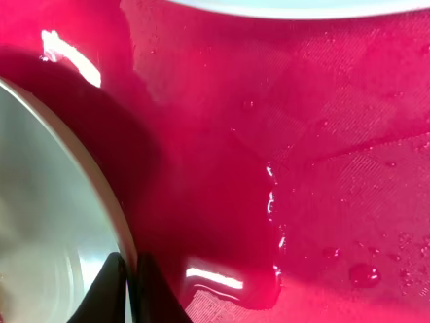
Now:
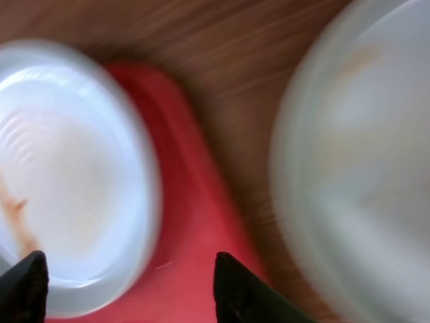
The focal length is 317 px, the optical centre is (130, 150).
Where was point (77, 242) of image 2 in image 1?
out of view
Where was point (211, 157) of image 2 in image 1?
out of view
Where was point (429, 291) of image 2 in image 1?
out of view
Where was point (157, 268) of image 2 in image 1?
out of view
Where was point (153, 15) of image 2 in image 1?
out of view
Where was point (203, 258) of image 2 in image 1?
out of view
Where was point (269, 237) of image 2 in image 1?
out of view
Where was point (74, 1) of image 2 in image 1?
out of view
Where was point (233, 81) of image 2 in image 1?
out of view
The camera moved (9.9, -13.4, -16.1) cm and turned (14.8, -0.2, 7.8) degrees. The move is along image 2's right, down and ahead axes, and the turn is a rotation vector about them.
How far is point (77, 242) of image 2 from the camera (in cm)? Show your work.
In image 1: out of view, so can't triangulate
Depth ~ 22.6 cm
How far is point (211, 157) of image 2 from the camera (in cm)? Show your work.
In image 1: out of view, so can't triangulate
Depth ~ 18.8 cm
